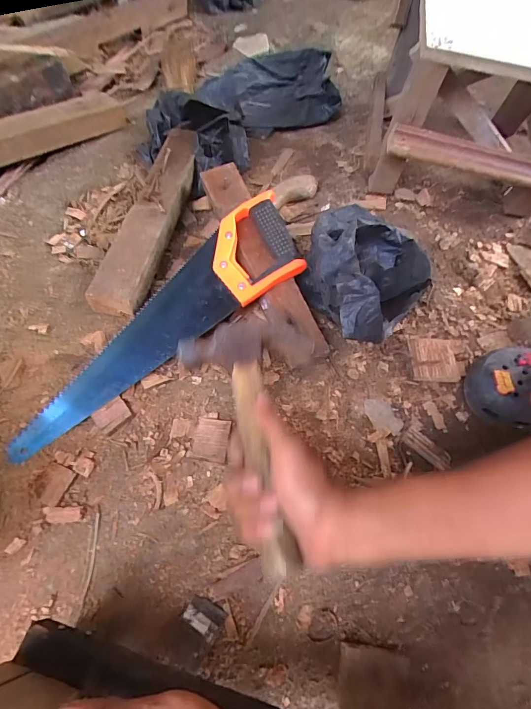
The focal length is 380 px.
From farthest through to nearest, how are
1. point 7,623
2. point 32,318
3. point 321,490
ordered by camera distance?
point 32,318 → point 7,623 → point 321,490

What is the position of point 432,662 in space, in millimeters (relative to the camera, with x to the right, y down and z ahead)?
(153, 282, 348)

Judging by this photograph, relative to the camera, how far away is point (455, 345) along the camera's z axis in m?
0.520

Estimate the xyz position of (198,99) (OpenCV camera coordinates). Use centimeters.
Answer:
(-9.9, -37.8, 56.3)

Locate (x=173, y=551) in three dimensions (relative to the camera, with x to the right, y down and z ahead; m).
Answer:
(-0.093, 0.198, 0.382)

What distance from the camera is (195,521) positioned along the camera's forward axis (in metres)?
0.396

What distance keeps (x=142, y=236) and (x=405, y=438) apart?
0.429m

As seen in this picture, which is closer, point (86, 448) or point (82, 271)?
point (86, 448)

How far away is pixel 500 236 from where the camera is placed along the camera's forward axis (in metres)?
0.646

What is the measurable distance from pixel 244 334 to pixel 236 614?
267 mm

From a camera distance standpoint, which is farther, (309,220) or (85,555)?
(309,220)

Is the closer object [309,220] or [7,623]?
[7,623]

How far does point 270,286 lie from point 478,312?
31.9cm

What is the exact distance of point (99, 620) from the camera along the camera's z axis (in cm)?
35.0

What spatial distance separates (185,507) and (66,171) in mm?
555

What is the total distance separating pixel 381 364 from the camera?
1.646 ft

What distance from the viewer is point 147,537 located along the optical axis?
15.19 inches

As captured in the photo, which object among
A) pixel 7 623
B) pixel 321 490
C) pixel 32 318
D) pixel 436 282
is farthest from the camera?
pixel 436 282

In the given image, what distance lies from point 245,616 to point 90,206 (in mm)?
600

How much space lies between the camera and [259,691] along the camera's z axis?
33.7 centimetres

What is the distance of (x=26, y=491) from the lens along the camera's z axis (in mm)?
396

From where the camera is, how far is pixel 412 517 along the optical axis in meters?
0.269

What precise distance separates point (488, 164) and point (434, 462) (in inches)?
17.69
